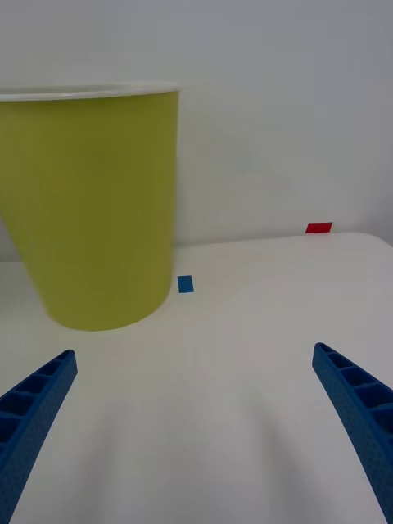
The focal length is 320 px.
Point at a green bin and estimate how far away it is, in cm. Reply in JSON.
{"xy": [93, 205], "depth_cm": 26.3}
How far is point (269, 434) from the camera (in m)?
0.249
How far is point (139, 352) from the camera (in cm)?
32.2
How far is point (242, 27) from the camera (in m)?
0.367
